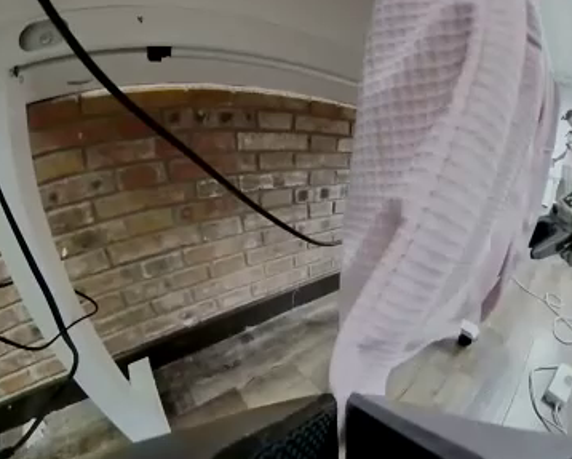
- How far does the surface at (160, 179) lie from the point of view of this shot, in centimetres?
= 68.8
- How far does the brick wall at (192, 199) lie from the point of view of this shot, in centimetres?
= 74.5
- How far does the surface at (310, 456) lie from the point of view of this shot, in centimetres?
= 6.3
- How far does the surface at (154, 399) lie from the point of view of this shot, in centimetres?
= 61.4
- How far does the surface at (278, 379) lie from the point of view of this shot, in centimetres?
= 67.9
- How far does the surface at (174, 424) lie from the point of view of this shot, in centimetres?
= 54.5
